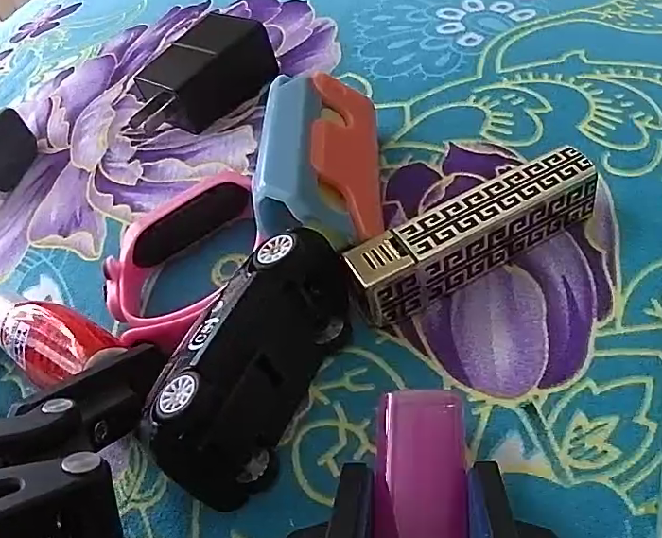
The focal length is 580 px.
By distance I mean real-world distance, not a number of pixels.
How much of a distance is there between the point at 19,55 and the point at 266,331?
0.367 meters

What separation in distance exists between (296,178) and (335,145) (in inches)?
0.93

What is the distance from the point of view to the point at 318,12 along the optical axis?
0.923ft

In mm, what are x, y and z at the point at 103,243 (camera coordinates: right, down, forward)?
(-85, -11, 206)

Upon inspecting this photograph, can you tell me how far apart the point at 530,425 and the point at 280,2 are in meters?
0.265

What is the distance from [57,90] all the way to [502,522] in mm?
323

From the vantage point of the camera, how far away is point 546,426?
12.8 centimetres

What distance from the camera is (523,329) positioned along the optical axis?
148mm

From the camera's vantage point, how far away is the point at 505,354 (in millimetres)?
144

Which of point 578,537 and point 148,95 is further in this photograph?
point 148,95

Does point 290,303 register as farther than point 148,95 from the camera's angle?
No

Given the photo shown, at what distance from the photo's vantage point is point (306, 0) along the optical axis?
0.293 meters

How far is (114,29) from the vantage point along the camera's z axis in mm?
341

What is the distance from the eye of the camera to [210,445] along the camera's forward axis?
4.79 inches

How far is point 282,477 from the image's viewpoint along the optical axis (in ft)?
0.442

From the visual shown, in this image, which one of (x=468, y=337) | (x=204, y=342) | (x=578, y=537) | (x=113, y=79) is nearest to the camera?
(x=578, y=537)

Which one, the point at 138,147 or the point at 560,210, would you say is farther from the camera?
the point at 138,147

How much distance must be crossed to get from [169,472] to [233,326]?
0.036 meters

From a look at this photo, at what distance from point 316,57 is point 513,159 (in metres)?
0.113

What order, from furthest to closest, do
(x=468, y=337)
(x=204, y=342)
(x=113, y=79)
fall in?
(x=113, y=79) > (x=468, y=337) > (x=204, y=342)

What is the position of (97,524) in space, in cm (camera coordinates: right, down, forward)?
(-4.4, 4.5, 9.2)

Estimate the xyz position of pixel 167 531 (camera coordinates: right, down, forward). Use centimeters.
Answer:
(-4.3, 6.4, 13.1)

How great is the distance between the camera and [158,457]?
116mm
